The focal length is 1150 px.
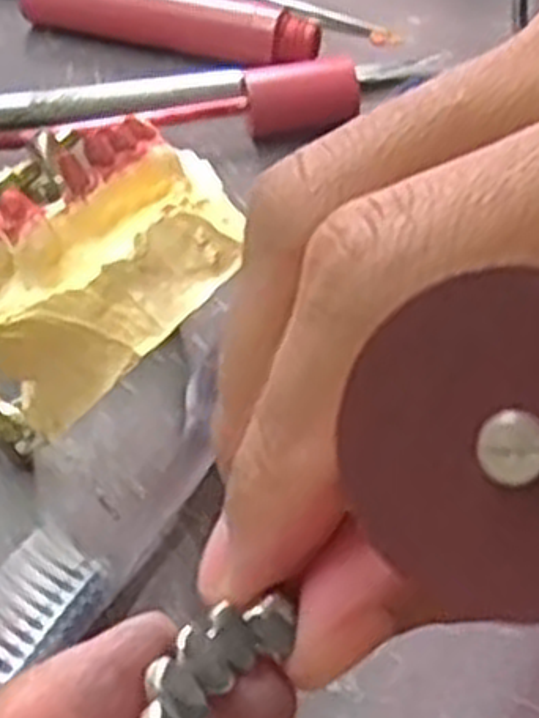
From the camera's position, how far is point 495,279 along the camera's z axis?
0.082 meters

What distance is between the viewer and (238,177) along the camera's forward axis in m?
0.303

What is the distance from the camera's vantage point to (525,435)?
82 mm

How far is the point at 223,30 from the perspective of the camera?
1.041ft

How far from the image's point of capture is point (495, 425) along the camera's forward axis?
8.2 cm

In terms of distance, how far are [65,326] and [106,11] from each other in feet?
0.549

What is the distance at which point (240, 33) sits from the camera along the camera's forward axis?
31.6cm

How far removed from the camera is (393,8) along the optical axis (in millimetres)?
340

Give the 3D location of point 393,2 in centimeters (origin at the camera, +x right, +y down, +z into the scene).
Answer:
(3.7, -10.7, 34.1)

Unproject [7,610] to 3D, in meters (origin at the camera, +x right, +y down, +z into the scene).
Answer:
(-0.050, 0.047, 0.220)

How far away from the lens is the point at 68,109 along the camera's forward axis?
31.0cm

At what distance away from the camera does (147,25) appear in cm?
32.6

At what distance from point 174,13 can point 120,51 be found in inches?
0.78

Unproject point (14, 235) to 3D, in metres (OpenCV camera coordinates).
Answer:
(-0.042, -0.020, 0.190)
